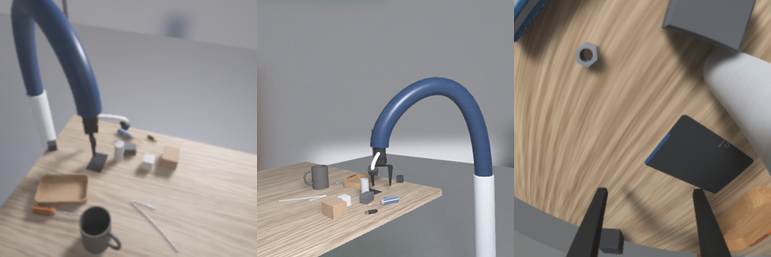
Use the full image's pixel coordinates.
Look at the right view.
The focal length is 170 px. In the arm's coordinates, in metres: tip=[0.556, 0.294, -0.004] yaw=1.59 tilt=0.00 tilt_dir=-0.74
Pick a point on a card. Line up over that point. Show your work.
Card: pixel (698, 156)
Where the gripper would land: (650, 170)
Gap right in the image ~ 0.038 m
Gap up in the image ~ 0.017 m
Image right, in the arm's axes = (cos(yaw), sin(yaw)) = (cos(1.59), sin(1.59)) = (-0.019, 1.000)
Image up, in the arm's axes = (-sin(yaw), cos(yaw)) = (-1.000, -0.019)
Move = gap right * image right + gap up * image up = 0.038 * (-0.019, 1.000) + 0.017 * (-1.000, -0.019) = (-0.018, 0.038) m
New position = tip + move = (0.556, 0.294) + (-0.018, 0.038) = (0.538, 0.332) m
Length of the move = sqrt((-0.018)**2 + 0.038**2) = 0.042 m
Lined up already (within 0.02 m)? 0.042 >= 0.02, so no
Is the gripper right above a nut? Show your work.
Nut: pixel (581, 54)
Where the gripper would land: (650, 170)
Gap right in the image ~ -0.041 m
Gap up in the image ~ 0.096 m
Image right, in the arm's axes = (cos(yaw), sin(yaw)) = (cos(1.59), sin(1.59)) = (-0.019, 1.000)
Image up, in the arm's axes = (-sin(yaw), cos(yaw)) = (-1.000, -0.019)
Move = gap right * image right + gap up * image up = -0.041 * (-0.019, 1.000) + 0.096 * (-1.000, -0.019) = (-0.095, -0.043) m
New position = tip + move = (0.556, 0.294) + (-0.095, -0.043) = (0.461, 0.251) m
Length of the move = sqrt((-0.095)**2 + (-0.043)**2) = 0.104 m
Lined up (within 0.02 m)? 0.104 >= 0.02, so no
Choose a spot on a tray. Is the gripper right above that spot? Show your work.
Tray: pixel (757, 218)
Where the gripper would land: (650, 170)
Gap right in the image ~ 0.158 m
Gap up in the image ~ -0.106 m
Image right, in the arm's axes = (cos(yaw), sin(yaw)) = (cos(1.59), sin(1.59)) = (-0.019, 1.000)
Image up, in the arm's axes = (-sin(yaw), cos(yaw)) = (-1.000, -0.019)
Move = gap right * image right + gap up * image up = 0.158 * (-0.019, 1.000) + (-0.106) * (-1.000, -0.019) = (0.103, 0.160) m
New position = tip + move = (0.556, 0.294) + (0.103, 0.160) = (0.659, 0.454) m
Length of the move = sqrt(0.103**2 + 0.160**2) = 0.190 m
Lined up (within 0.02 m)? 0.190 >= 0.02, so no
